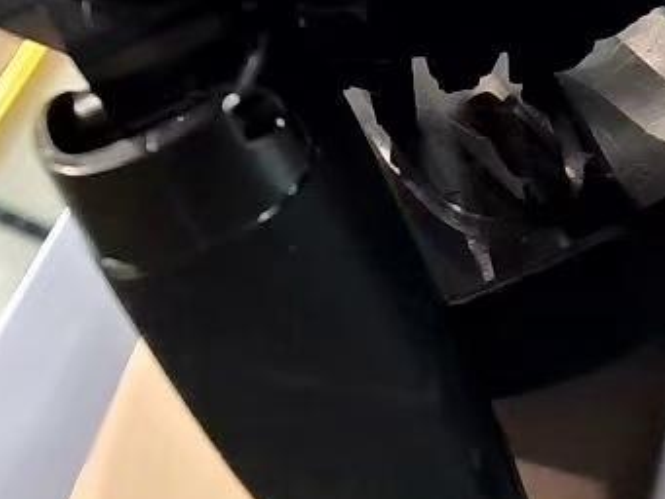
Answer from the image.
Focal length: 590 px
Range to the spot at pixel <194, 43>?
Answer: 0.061 m
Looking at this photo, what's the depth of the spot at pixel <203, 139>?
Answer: 0.061 m
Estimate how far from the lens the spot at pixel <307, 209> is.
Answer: 0.066 m
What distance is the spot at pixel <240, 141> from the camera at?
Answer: 0.061 m
